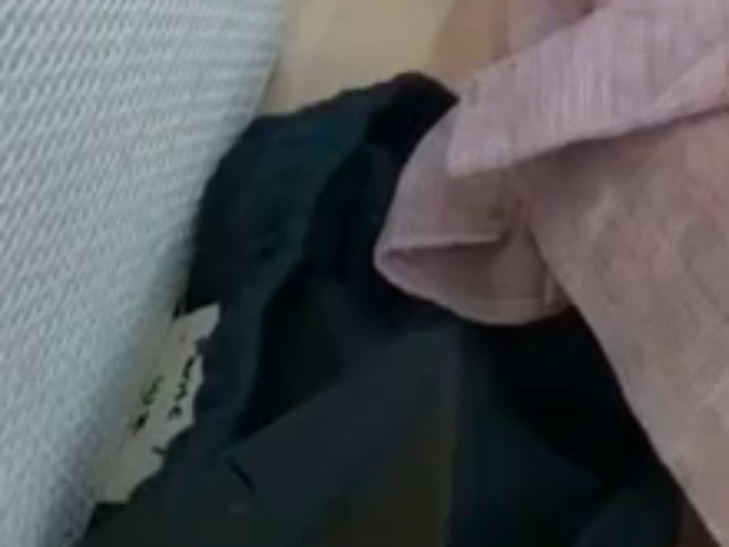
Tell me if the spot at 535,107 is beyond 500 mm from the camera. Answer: No
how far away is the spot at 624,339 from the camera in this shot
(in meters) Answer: About 0.220 m
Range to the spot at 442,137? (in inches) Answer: About 11.1 in
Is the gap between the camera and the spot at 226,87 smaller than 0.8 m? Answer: Yes
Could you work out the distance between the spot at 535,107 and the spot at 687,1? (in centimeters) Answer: About 4.4 cm
